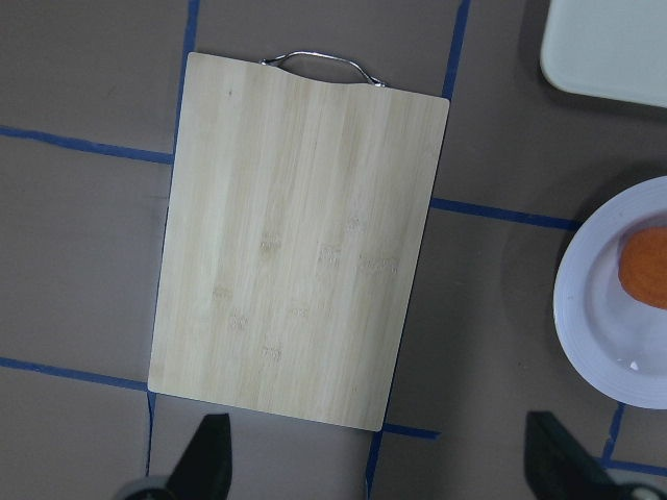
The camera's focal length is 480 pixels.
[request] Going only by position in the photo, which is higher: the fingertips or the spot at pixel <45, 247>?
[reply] The spot at pixel <45, 247>.
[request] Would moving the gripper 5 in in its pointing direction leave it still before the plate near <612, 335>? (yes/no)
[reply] Yes.
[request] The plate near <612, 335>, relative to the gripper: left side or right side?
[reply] right
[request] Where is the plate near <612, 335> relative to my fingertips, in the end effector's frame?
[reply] Right: 10.0 in; down: 2.3 in; forward: 12.1 in.
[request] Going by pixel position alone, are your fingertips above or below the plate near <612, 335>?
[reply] Below.
